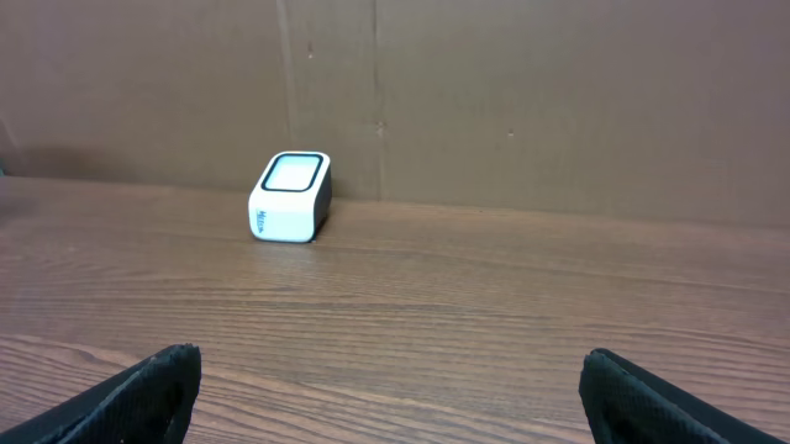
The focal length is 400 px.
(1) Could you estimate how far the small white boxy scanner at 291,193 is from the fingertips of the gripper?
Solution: 449 mm
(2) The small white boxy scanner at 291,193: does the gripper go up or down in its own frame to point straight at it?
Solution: down
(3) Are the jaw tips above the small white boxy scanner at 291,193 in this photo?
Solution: no
